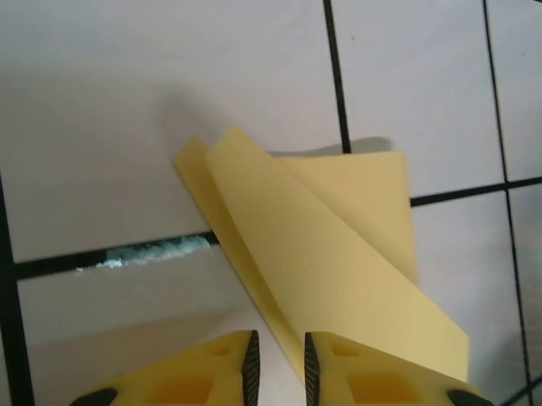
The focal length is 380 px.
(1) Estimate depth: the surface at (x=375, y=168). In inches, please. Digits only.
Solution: 5.3
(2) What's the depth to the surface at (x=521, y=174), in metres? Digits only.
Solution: 0.190
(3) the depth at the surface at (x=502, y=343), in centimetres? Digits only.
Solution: 17.3
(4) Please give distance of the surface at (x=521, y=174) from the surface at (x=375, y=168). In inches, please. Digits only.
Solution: 4.2
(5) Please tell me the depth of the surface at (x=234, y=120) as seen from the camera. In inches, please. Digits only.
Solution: 4.3
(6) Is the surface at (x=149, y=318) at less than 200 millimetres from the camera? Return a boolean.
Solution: True
